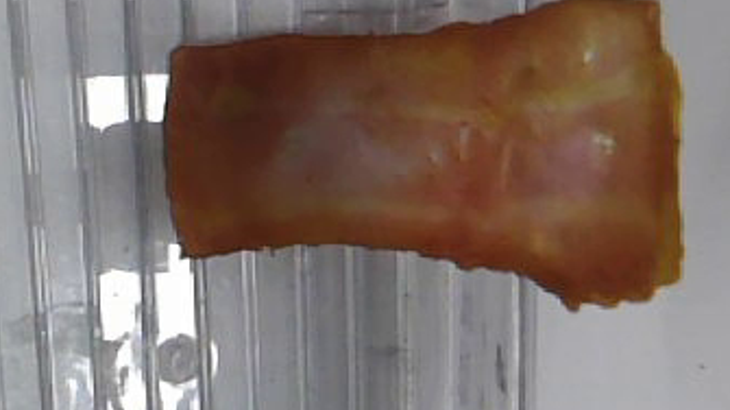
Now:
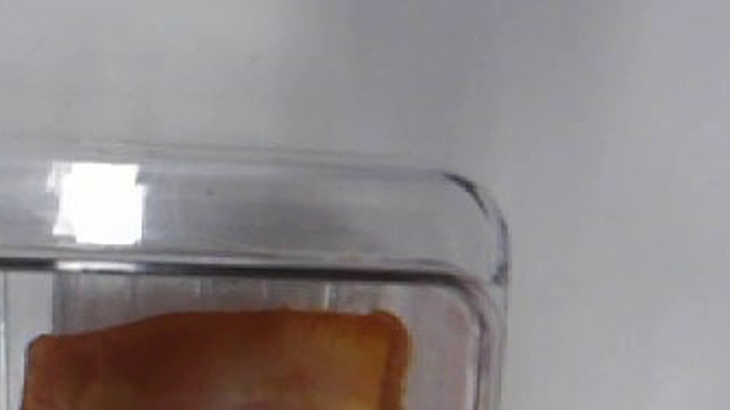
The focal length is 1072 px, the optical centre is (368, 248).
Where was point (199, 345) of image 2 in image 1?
[299, 58]
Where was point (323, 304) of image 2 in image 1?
[395, 29]
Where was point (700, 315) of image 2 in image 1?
[707, 26]
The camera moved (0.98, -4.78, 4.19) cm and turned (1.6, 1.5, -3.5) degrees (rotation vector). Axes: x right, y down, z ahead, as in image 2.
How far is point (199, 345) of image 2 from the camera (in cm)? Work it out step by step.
Same point in image 1: (299, 58)
Lens distortion: small
Without the rotation = (299, 58) rotated by (-1.6, -1.5, 3.5) degrees = (282, 84)
Shift in y = 84 - 345 = -261 px
Pixels from centre = 84 - 248 = -164 px
Depth = (focal length × move down - pixels from centre × move ahead) / shift = (1072 × (-4.78) - (-164) × 4.19) / (-261) = (-5124.16 - (-687.16)) / (-261) = -4437 / (-261) = 17.0 cm
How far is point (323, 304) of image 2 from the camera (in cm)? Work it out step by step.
Same point in image 1: (395, 29)
Lens distortion: small
Without the rotation = (395, 29) rotated by (-1.6, -1.5, 3.5) degrees = (379, 61)
Shift in y = 61 - 304 = -243 px
Pixels from centre = 61 - 248 = -187 px
Depth = (focal length × move down - pixels from centre × move ahead) / shift = (1072 × (-4.78) - (-187) × 4.19) / (-243) = (-5124.16 - (-783.53)) / (-243) = -4340.63 / (-243) = 17.9 cm
